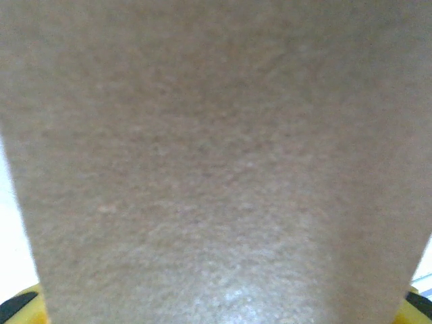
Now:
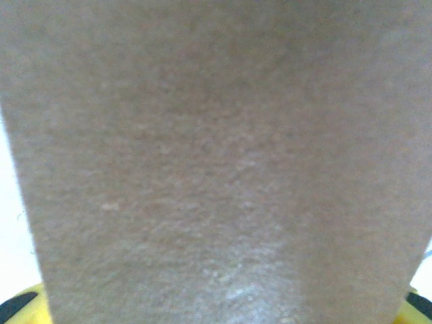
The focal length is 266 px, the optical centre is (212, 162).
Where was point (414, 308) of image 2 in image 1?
on the gripper
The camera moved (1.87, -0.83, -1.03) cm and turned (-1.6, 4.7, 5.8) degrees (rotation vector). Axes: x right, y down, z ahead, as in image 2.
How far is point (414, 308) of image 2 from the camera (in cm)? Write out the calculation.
In image 1: it moves with the camera, so can't triangulate
Estimated depth ≈ 5.6 cm
